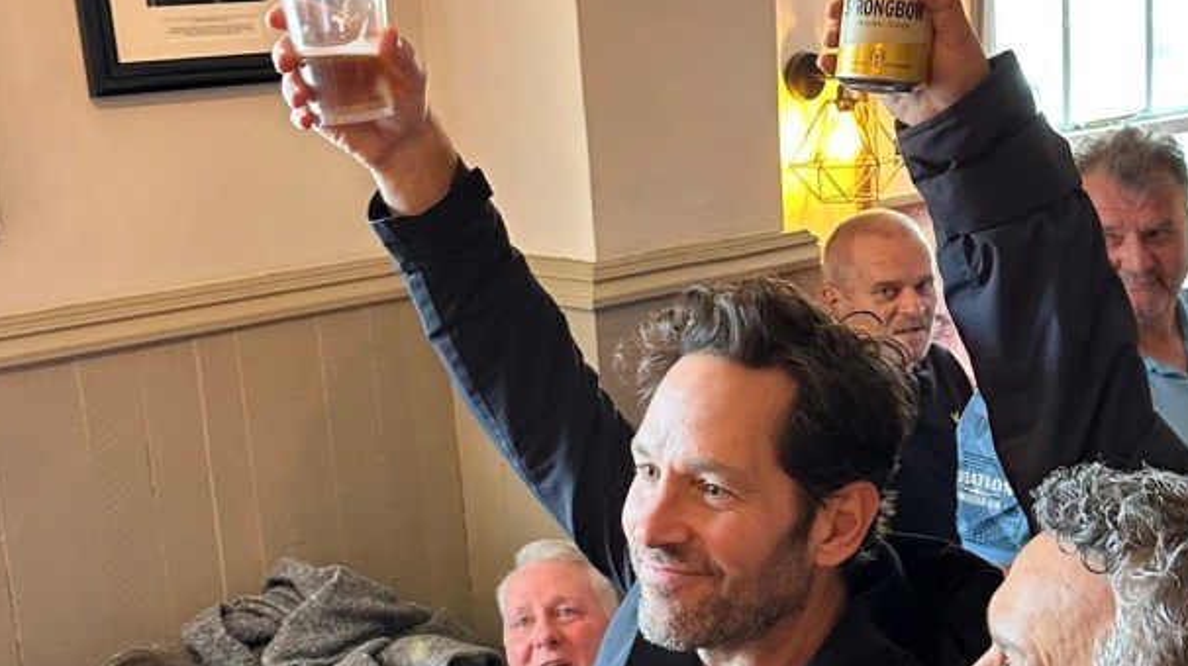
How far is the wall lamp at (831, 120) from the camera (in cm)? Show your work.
Opposite edges: (818, 53), (823, 206)
True size ≈ 33.8 cm
Size in pixels = √((823 - 818)² + (206 - 53)²) = 153 px
Focal length ≈ 1610 px
Distance = focal length × true size / size in pixels = 1610 × 33.8 / 153 = 355.7 cm
